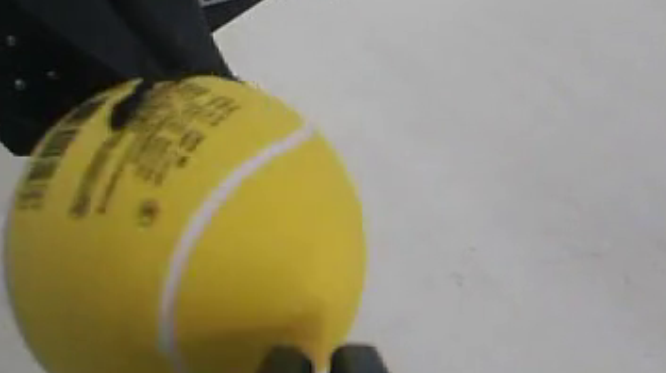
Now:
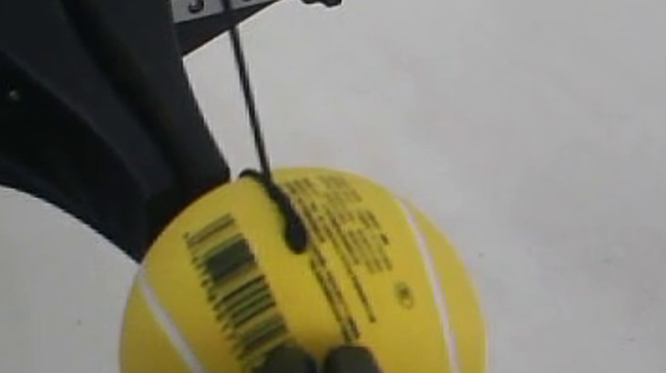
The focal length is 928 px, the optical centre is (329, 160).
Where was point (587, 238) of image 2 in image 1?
[576, 232]
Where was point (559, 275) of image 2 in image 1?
[548, 268]
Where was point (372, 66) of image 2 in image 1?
[371, 71]
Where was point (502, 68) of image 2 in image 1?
[498, 71]
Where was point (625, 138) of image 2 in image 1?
[616, 136]
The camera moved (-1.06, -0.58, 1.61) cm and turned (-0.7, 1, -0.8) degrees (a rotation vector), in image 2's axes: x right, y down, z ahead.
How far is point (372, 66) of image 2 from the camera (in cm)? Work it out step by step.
Match in image 1: (371, 71)
Lens distortion: small
Corrected for the turn = (371, 71) rotated by (0.7, -1, 0.8) degrees = (356, 60)
Shift in x = 356 - 372 = -16 px
Pixels from centre = 356 - 329 = 27 px
Depth = (focal length * move right - pixels from centre * move ahead) / shift = (928 * (-1.06) - 27 * 1.61) / (-16) = (-983.68 - 43.47) / (-16) = -1027.15 / (-16) = 64.2 cm
